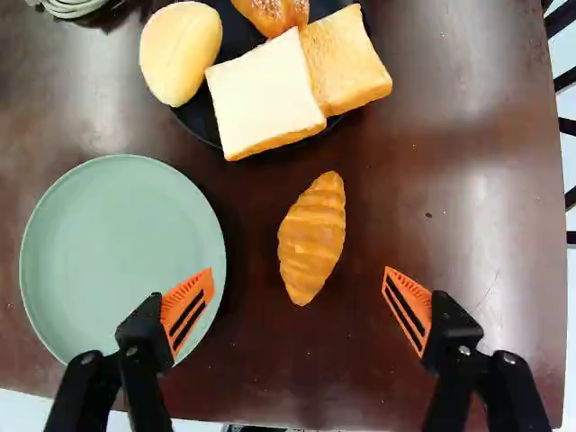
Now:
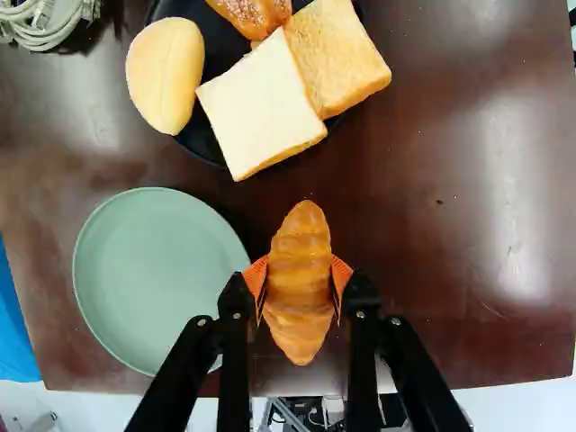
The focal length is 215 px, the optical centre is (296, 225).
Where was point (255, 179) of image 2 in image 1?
[250, 169]
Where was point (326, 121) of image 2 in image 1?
[327, 117]
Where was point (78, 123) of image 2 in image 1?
[80, 88]
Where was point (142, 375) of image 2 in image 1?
hidden
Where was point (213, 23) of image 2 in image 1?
[233, 22]
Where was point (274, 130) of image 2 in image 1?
[274, 114]
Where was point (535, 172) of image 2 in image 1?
[521, 198]
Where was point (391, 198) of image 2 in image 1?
[382, 205]
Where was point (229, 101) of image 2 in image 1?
[236, 83]
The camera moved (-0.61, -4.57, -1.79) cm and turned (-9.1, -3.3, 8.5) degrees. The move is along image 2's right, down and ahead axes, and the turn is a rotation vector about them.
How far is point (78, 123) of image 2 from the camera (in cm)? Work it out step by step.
In image 1: (80, 88)
Lens distortion: too large to triangulate
Depth ≈ 28.3 cm
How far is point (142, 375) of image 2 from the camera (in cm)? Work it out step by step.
In image 1: hidden, so can't triangulate
Depth ≈ 31.8 cm
